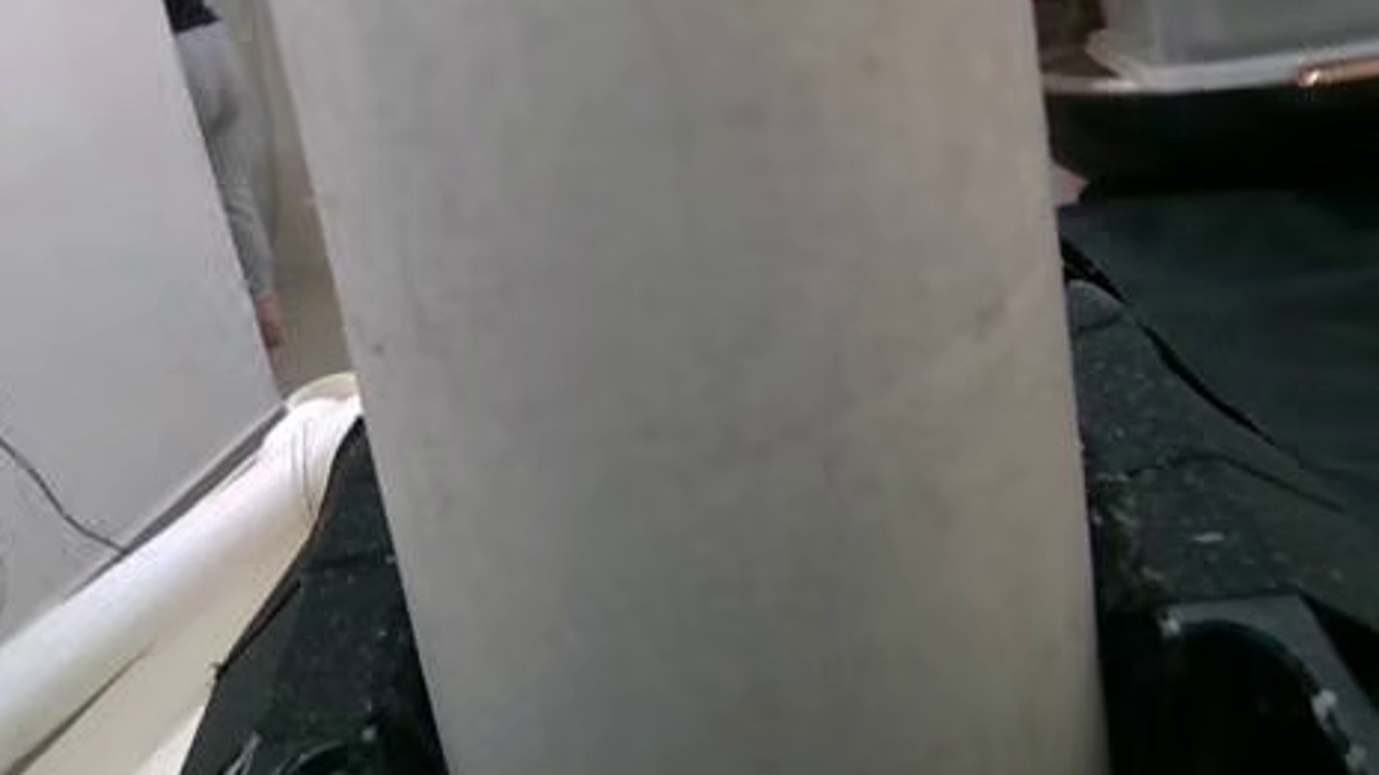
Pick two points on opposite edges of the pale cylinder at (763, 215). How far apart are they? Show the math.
Physical size: about 3.5 cm
Edge pixels: (335, 267), (1046, 182)
Apparent size = sqrt((1046 - 335)^2 + (267 - 182)^2) = 716 px
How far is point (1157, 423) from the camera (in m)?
0.07
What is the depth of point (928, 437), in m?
0.05
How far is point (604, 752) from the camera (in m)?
0.06
